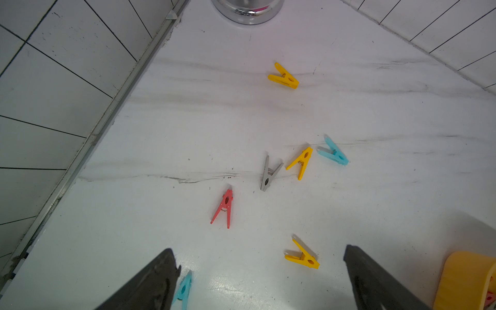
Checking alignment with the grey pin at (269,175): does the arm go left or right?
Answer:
right
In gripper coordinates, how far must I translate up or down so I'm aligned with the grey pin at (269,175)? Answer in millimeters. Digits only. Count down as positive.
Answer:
69
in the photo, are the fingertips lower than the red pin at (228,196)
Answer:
yes
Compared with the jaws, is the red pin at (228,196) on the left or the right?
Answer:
left
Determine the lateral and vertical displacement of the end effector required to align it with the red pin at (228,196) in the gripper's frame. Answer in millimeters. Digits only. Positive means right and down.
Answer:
(-41, 92)
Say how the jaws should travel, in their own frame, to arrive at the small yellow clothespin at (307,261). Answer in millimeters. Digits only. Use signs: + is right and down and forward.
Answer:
(85, 179, 114)
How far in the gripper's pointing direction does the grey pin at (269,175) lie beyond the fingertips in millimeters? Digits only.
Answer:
180
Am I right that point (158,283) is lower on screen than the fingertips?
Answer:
yes
